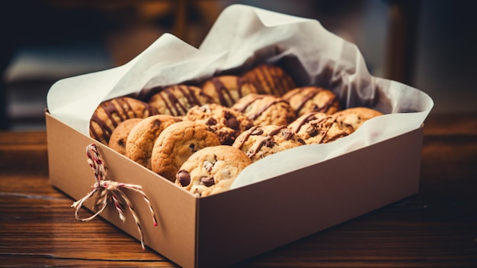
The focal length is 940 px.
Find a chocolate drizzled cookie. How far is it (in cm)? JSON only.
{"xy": [267, 140], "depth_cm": 89.3}
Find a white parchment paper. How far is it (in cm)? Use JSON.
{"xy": [242, 50], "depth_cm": 110.1}
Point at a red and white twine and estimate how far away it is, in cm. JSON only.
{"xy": [110, 192], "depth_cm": 87.8}
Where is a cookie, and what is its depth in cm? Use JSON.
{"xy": [211, 169], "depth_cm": 83.9}
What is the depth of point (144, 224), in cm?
84.0
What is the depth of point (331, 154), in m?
0.87
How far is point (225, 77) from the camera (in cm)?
107.8
